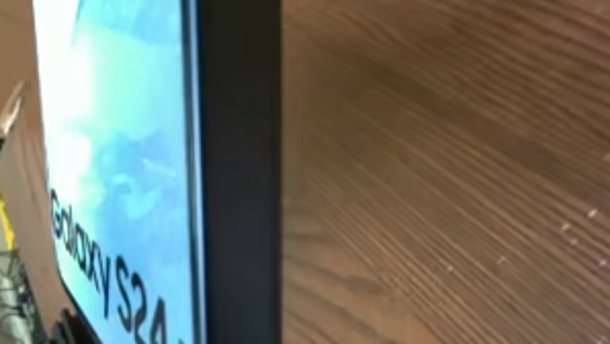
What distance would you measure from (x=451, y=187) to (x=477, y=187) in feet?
0.04

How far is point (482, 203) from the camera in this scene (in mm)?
313

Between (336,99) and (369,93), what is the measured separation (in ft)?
0.08

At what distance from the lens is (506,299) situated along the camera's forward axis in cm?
28.9

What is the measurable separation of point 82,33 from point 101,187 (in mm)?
20

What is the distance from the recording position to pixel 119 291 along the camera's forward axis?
0.245 feet

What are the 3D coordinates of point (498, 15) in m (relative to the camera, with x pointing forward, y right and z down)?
(0.341, 0.087, -0.072)

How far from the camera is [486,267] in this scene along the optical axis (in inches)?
11.84

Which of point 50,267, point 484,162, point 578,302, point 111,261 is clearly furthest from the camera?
point 50,267

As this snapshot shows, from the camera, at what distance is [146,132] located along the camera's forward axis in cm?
6.1

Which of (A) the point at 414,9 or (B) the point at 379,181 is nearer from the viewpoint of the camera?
(B) the point at 379,181

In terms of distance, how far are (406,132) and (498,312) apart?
0.349ft

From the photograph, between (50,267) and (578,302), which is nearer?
(578,302)

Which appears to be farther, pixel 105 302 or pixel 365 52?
pixel 365 52

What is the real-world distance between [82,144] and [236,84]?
0.04 metres

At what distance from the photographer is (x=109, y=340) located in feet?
0.27

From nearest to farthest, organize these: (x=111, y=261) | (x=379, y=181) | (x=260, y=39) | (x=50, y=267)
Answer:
(x=260, y=39)
(x=111, y=261)
(x=379, y=181)
(x=50, y=267)

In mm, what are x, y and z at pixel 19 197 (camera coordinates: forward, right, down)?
(733, -333, 28)

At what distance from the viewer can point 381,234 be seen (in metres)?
0.34

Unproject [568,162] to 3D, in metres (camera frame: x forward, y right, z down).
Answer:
(0.293, 0.103, -0.003)

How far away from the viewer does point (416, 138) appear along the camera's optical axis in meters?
0.35

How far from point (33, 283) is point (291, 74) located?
1.222ft

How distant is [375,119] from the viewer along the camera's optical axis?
1.227ft
